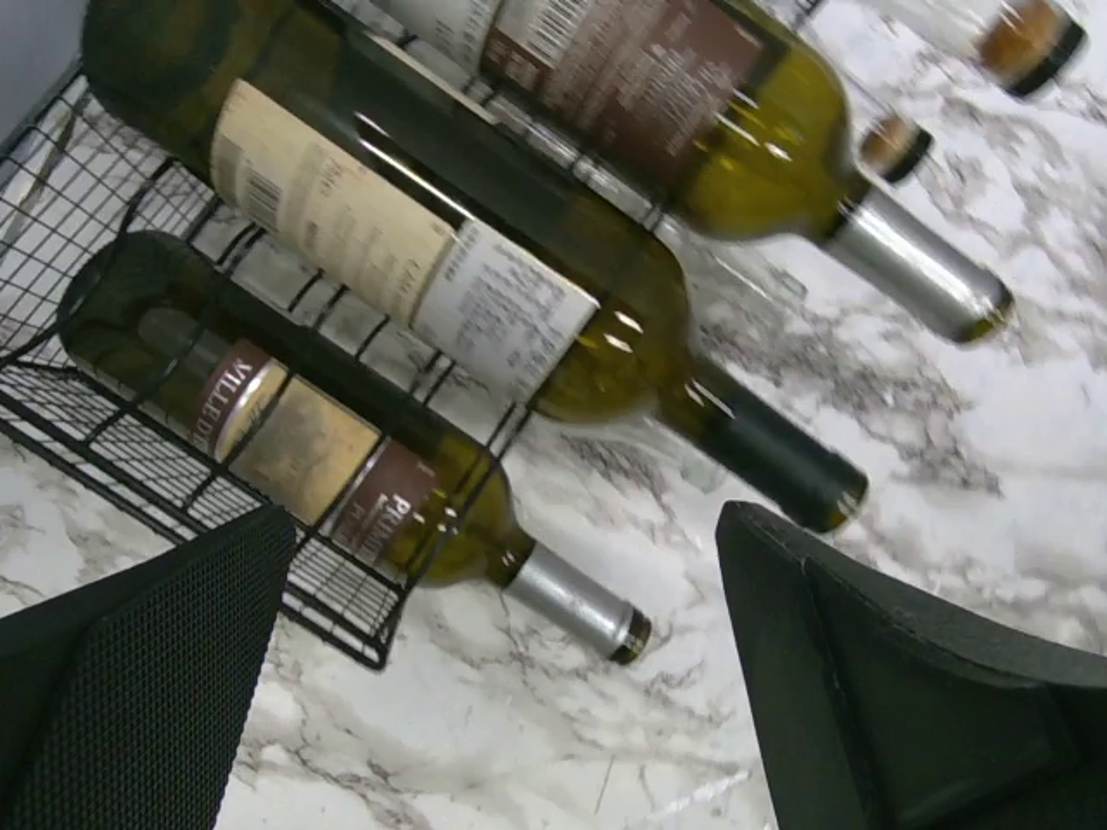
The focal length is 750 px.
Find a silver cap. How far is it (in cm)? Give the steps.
Pixel: (886, 246)
Opposite edges: (847, 215), (996, 328)
Size in the image = √((996 - 847)² + (328 - 215)²) = 187 px
Real size ≈ 6.9 cm
Distance = focal length × real size / size in the image = 750 × 6.9 / 187 = 27.7 cm
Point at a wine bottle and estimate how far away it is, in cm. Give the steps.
Pixel: (459, 232)
Opposite edges: (417, 332), (540, 163)
Size in the image = √((540 - 417)² + (332 - 163)²) = 209 px
Real size ≈ 6.7 cm
Distance = focal length × real size / size in the image = 750 × 6.7 / 209 = 24.0 cm
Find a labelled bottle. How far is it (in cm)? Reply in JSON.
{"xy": [692, 94], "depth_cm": 23.9}
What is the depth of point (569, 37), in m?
0.240
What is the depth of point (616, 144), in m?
0.257
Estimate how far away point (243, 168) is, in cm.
23.0
